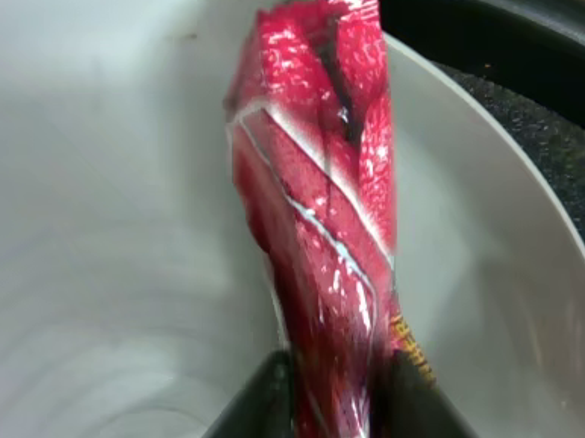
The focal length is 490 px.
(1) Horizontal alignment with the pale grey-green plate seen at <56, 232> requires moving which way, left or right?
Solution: left
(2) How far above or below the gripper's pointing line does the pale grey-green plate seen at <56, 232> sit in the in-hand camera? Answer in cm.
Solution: up 2.7cm
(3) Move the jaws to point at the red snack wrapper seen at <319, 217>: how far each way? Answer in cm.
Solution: left 0.3cm / up 3.6cm
